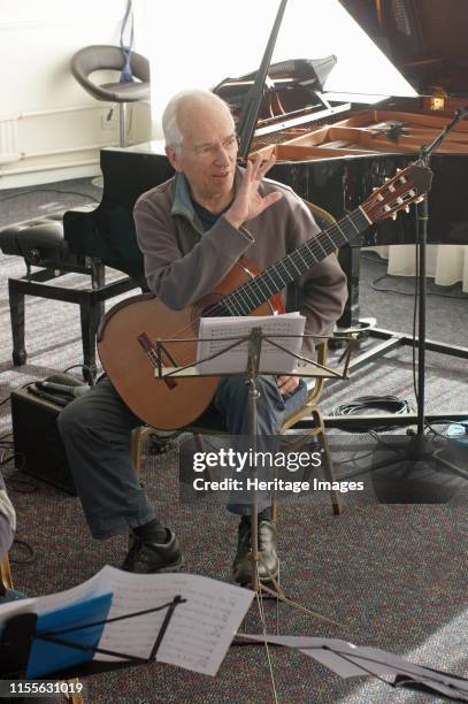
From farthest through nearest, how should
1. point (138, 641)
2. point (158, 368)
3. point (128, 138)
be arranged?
1. point (128, 138)
2. point (158, 368)
3. point (138, 641)

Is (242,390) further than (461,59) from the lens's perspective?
No

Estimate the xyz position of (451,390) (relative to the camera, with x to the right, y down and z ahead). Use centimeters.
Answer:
(82, 15, 417)

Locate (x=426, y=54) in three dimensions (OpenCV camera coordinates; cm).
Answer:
(69, -107, 397)

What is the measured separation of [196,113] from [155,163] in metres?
0.81

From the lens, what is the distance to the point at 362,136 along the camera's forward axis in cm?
404

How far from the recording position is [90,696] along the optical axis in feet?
8.30

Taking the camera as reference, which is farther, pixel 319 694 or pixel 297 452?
pixel 297 452

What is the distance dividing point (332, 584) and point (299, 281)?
2.75 feet

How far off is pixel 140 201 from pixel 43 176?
4686 mm

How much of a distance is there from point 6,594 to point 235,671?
0.67 meters

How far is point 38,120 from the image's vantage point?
24.5ft

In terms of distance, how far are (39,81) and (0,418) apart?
3.94 m

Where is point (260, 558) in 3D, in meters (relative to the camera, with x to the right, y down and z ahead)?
(0.07, 0.55, 2.92)

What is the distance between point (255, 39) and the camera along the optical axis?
689 cm

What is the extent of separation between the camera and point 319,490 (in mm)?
3414

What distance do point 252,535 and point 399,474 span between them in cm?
94

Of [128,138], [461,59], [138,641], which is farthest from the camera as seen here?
[128,138]

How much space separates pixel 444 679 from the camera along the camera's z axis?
1.66m

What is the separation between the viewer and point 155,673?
260 cm

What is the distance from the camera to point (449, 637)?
8.99 ft

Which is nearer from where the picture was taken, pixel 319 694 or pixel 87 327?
pixel 319 694

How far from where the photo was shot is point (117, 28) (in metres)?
7.60
